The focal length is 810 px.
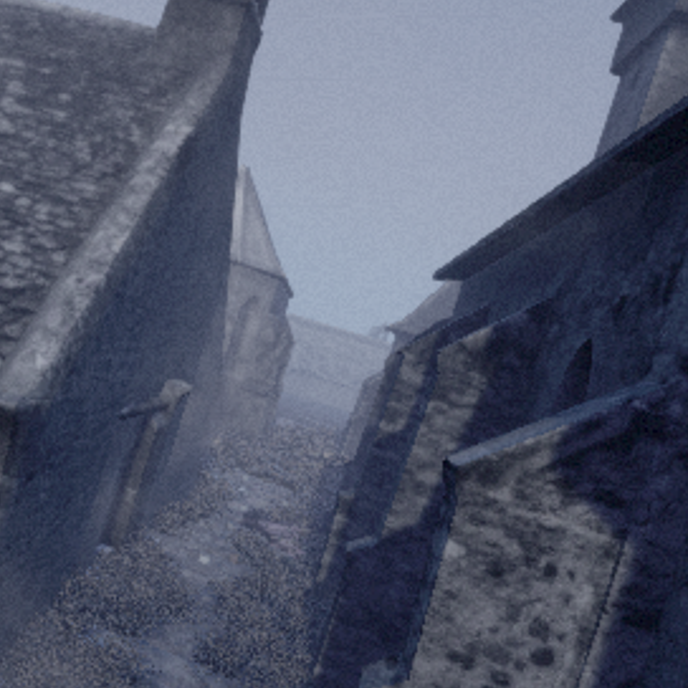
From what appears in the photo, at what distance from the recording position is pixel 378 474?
1479cm

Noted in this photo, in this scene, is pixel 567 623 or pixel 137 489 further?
pixel 137 489

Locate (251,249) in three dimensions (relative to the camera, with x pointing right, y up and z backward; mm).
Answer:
(-4367, 4241, -36318)

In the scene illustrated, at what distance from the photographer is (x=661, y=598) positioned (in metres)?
6.21

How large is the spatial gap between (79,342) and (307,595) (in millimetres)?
7554

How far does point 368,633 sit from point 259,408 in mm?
26340

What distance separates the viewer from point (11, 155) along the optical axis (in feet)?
33.6

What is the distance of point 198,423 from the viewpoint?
18901 millimetres

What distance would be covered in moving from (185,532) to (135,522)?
10.2ft

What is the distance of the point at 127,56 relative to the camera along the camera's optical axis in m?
12.8

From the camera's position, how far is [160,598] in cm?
1199

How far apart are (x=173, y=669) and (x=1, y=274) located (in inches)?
218

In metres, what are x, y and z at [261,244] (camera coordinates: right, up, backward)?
(-3.99, 4.55, -37.05)

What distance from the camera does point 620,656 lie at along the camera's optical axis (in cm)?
619

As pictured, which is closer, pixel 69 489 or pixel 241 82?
pixel 69 489

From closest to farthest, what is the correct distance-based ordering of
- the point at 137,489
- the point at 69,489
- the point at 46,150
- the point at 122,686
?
the point at 122,686
the point at 69,489
the point at 46,150
the point at 137,489

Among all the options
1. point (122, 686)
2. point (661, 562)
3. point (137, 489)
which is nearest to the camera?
point (661, 562)

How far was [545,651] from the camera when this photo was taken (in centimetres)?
624

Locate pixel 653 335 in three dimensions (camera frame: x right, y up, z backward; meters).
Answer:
(2.41, 0.06, -7.01)

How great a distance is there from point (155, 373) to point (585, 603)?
918 cm

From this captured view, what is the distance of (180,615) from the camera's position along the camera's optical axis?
465 inches

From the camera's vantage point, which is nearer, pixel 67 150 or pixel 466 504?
pixel 466 504
